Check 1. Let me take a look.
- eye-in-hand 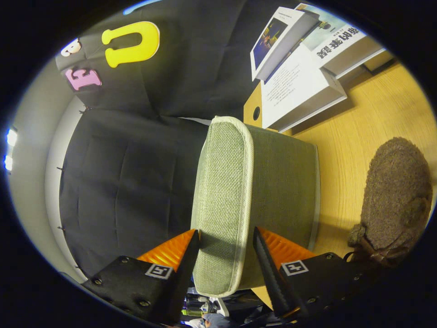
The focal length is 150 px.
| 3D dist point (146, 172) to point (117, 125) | 525 millimeters. |
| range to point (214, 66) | 485 millimeters. |
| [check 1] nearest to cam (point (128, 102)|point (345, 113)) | Point (345, 113). |
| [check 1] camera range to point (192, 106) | 833 millimeters. |
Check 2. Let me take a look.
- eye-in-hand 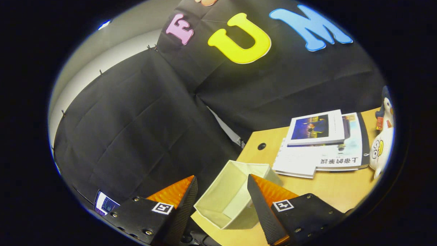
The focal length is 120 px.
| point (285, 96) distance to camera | 543 millimeters. |
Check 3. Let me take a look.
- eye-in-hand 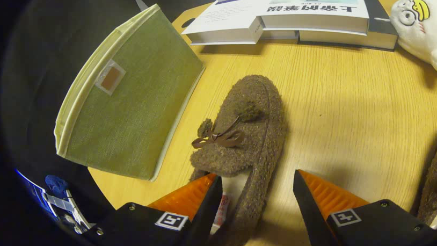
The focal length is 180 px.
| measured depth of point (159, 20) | 214 millimeters. |
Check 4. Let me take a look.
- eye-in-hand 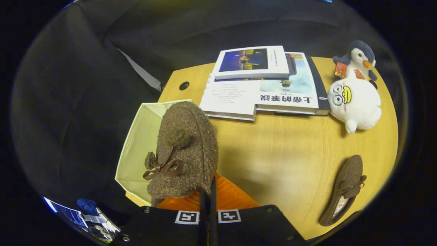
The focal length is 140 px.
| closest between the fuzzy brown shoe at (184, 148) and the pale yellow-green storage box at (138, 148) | The fuzzy brown shoe. |
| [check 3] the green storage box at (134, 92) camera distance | 224 millimeters. |
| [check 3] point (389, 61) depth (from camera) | 149 millimeters. |
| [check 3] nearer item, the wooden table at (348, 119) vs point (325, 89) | The wooden table at (348, 119). |
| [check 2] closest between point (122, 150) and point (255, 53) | Point (255, 53). |
